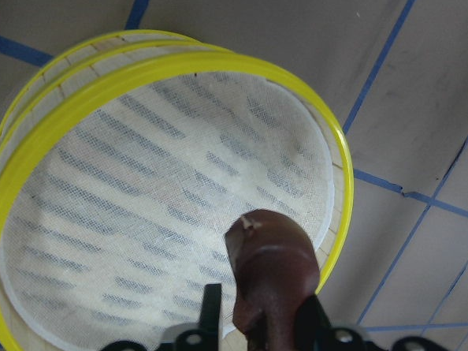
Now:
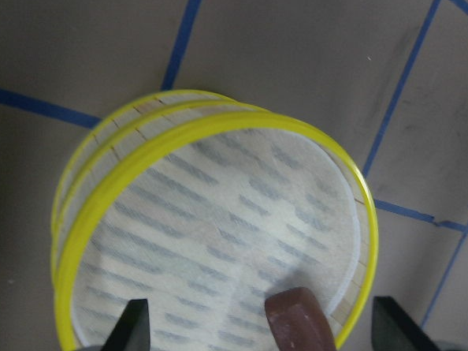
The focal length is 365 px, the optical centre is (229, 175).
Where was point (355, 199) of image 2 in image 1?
[333, 163]
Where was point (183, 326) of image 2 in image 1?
[138, 291]
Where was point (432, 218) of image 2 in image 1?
[401, 188]
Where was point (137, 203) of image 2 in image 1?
[87, 153]
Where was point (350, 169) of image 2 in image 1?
[332, 129]
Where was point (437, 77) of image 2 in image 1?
[424, 42]
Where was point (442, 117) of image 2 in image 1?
[423, 86]
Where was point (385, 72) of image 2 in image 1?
[373, 30]
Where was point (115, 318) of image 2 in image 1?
[57, 281]
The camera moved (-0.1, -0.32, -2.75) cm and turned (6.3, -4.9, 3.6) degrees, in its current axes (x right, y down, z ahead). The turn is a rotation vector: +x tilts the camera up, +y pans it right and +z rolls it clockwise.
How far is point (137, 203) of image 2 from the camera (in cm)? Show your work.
Match in image 1: (87, 153)
Lens distortion: small
With the camera's turn undone = (87, 153) rotated by (-6.3, 4.9, -3.6) degrees = (122, 201)
Disparity in x = 122 − 137 = -15 px
Pixels from centre = 122 − 229 = -107 px
Depth = (focal length × move right − pixels from centre × move ahead) ÷ disparity = (365 × (-0.1) − (-107) × (-2.75)) ÷ (-15) = (-36.5 − 294.25) ÷ (-15) = -330.75 ÷ (-15) = 22.1 cm
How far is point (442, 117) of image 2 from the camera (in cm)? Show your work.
Match in image 1: (423, 86)
Lens distortion: small
With the camera's turn undone = (423, 86) rotated by (-6.3, 4.9, -3.6) degrees = (455, 111)
Disparity in x = 455 − 442 = 13 px
Pixels from centre = 455 − 229 = 226 px
Depth = (focal length × move right − pixels from centre × move ahead) ÷ disparity = (365 × (-0.1) − 226 × (-2.75)) ÷ 13 = (-36.5 − (-621.5)) ÷ 13 = 585 ÷ 13 = 45.0 cm
